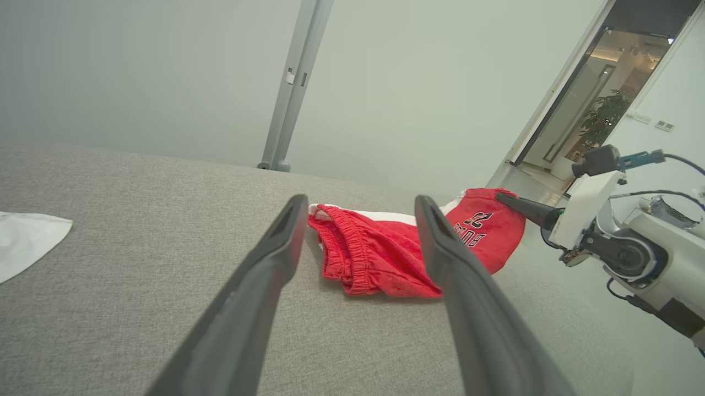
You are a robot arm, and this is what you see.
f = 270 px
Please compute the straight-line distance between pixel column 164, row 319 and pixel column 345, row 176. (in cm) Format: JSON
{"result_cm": 75.4}
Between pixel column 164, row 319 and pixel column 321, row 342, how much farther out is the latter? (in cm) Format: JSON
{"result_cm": 3.3}
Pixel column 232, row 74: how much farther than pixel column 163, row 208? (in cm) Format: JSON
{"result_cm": 33.6}
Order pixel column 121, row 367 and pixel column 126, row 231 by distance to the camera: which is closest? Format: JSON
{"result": "pixel column 121, row 367"}
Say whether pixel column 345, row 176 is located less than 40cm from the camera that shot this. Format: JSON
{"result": false}
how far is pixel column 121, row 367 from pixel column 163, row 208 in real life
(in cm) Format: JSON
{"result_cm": 16.5}
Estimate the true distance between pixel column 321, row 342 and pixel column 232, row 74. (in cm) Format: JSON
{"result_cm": 61.7}
